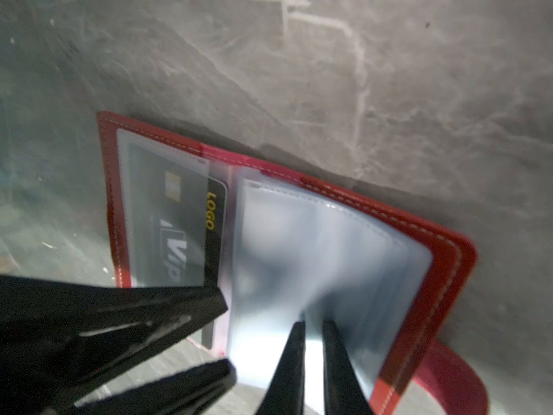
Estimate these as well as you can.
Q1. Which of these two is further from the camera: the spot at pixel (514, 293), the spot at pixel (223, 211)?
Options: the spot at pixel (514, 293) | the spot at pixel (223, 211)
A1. the spot at pixel (223, 211)

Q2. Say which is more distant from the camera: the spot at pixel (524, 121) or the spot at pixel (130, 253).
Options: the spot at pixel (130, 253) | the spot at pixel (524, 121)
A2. the spot at pixel (130, 253)

